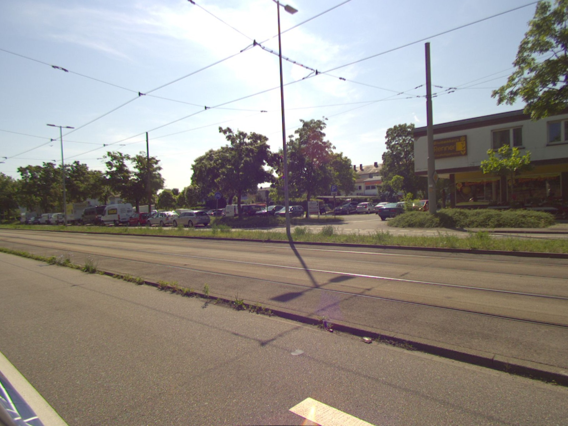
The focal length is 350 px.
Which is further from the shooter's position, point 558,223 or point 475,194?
point 475,194

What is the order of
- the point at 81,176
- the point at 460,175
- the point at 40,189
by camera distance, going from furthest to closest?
the point at 40,189 → the point at 81,176 → the point at 460,175

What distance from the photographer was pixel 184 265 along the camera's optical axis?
397 inches

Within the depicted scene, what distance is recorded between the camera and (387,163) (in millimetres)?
54471

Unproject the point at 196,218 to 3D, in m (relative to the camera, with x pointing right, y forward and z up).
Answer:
(-7.97, 32.11, -0.51)

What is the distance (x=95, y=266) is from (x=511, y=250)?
11041 millimetres

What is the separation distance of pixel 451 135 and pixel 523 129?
175 inches

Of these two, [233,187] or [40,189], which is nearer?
[233,187]

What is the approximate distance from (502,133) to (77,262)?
85.9 feet

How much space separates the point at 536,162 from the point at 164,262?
23.7 metres

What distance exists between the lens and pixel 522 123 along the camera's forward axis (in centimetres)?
2327

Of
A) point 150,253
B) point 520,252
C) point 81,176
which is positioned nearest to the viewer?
point 520,252

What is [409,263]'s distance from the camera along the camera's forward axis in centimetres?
867

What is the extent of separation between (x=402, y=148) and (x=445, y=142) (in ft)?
104

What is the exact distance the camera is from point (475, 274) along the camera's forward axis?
23.1ft

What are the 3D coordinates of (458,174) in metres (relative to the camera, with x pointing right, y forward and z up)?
(13.70, 27.87, 2.98)

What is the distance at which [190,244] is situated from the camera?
15.9m

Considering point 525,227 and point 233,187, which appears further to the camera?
point 233,187

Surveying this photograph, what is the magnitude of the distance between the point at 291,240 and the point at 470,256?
670cm

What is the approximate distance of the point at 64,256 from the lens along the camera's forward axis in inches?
530

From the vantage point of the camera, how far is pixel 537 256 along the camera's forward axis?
28.5 ft

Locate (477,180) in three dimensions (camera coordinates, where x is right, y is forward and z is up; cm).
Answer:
(1471, 2700, 241)

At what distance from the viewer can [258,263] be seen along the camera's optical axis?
9709 millimetres
